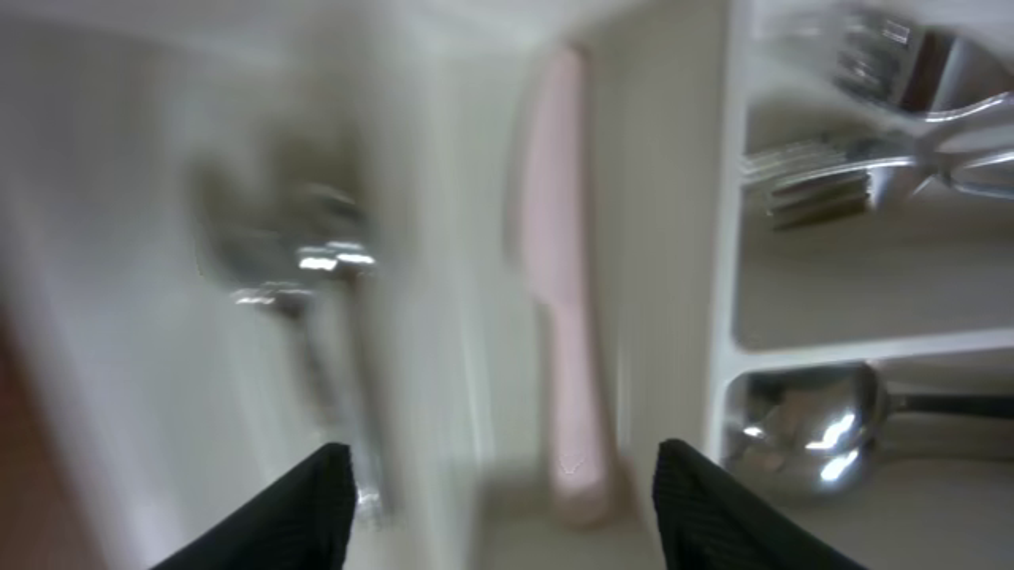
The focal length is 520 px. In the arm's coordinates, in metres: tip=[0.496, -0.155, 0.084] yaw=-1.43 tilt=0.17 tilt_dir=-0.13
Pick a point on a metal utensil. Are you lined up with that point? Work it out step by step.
Metal utensil: pixel (301, 271)
Spot straight below the gripper: (495, 312)
Offset right in the picture ≈ -0.061 m
Offset up in the picture ≈ 0.017 m
Picture right, in the arm's axes = (cos(yaw), sin(yaw)) = (cos(-1.43), sin(-1.43)) = (0.140, -0.990)
Picture up, in the arm's axes = (-sin(yaw), cos(yaw)) = (0.990, 0.140)
Move = offset right · picture right + offset up · picture up = -0.061 · (0.140, -0.990) + 0.017 · (0.990, 0.140) = (0.008, 0.063) m
Goal = tip + move = (0.496, -0.155) + (0.008, 0.063) = (0.504, -0.092) m
Distance to move = √(0.008² + 0.063²) = 0.064 m
Lined up (within 0.02 m)? 0.064 ≥ 0.02, so no
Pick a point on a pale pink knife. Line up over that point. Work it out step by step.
Pale pink knife: pixel (558, 285)
Spot straight below the gripper: (495, 312)
Offset right in the picture ≈ 0.021 m
Offset up in the picture ≈ 0.009 m
Picture right, in the arm's axes = (cos(yaw), sin(yaw)) = (cos(-1.43), sin(-1.43)) = (0.140, -0.990)
Picture up, in the arm's axes = (-sin(yaw), cos(yaw)) = (0.990, 0.140)
Move = offset right · picture right + offset up · picture up = 0.021 · (0.140, -0.990) + 0.009 · (0.990, 0.140) = (0.012, -0.020) m
Goal = tip + move = (0.496, -0.155) + (0.012, -0.020) = (0.508, -0.175) m
Distance to move = √(0.012² + (-0.020)²) = 0.023 m
Lined up to begin with (within 0.02 m)? 0.023 ≥ 0.02, so no
